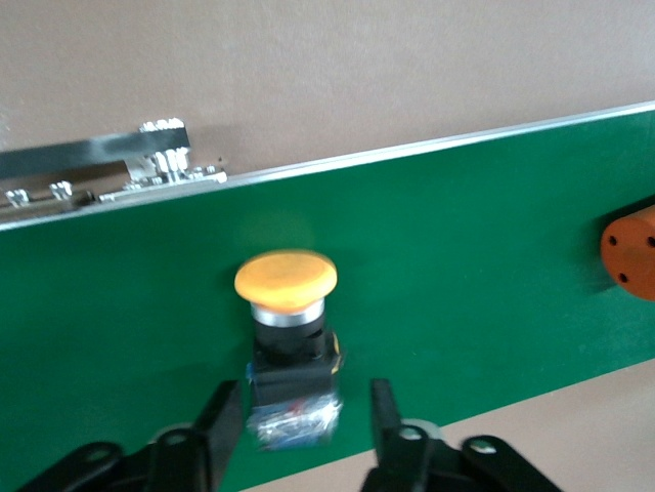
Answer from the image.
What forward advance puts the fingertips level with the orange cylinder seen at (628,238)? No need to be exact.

The orange cylinder seen at (628,238) is 3 centimetres ahead.

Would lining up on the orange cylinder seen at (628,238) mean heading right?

yes

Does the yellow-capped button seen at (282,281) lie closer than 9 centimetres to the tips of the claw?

yes

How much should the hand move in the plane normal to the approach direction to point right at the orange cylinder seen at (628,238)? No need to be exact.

The in-plane displacement from the gripper axis to the orange cylinder seen at (628,238) amounts to 15 centimetres to the right and 7 centimetres up.

